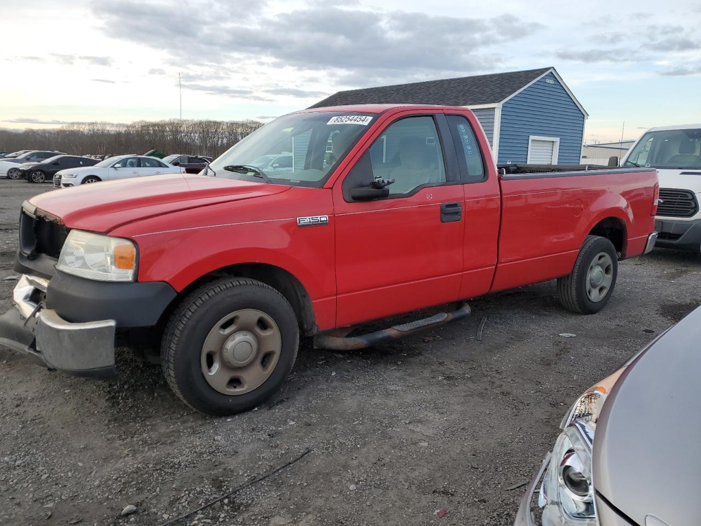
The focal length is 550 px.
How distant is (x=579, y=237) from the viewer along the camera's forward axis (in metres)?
5.19

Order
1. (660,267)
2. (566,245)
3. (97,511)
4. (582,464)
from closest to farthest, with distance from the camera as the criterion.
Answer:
(582,464)
(97,511)
(566,245)
(660,267)

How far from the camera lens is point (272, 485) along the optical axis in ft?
8.91

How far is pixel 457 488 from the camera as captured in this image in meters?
2.71

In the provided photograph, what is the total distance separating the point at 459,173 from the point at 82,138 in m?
68.4

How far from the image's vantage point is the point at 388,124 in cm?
394

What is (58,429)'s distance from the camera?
3184 mm

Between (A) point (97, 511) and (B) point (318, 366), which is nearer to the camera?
(A) point (97, 511)

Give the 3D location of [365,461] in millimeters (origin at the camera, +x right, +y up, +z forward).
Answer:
(77, -1059, 2926)

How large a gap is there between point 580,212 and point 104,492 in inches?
174

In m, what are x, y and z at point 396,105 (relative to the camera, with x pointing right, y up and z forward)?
(0.35, 1.20, 4.17)

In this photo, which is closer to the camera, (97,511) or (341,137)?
(97,511)

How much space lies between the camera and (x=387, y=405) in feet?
11.7

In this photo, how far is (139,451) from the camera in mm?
2980

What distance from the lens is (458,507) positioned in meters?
2.56

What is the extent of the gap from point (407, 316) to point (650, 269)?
491cm

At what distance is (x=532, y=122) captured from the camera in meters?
22.4

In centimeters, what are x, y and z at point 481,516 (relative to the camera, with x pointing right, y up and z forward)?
(60, -116, 251)

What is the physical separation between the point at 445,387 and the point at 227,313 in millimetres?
1643

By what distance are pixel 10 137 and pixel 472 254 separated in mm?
78592

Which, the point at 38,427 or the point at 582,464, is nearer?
the point at 582,464

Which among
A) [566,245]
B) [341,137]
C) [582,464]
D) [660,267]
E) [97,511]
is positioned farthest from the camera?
[660,267]

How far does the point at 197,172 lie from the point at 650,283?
5859mm
